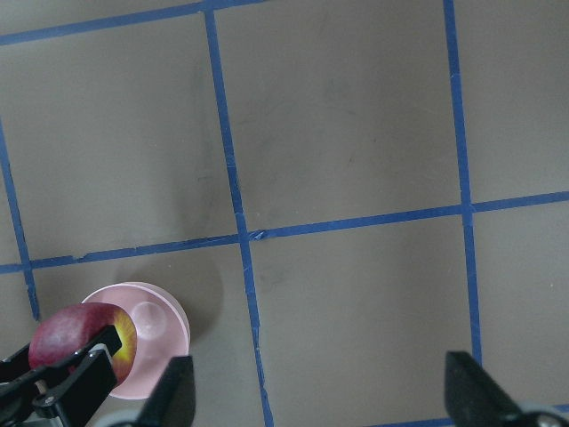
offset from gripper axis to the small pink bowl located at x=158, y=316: Left 16 centimeters, then down 9 centimeters.
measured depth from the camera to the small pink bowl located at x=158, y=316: 46 centimeters.
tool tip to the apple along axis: 16 centimeters.
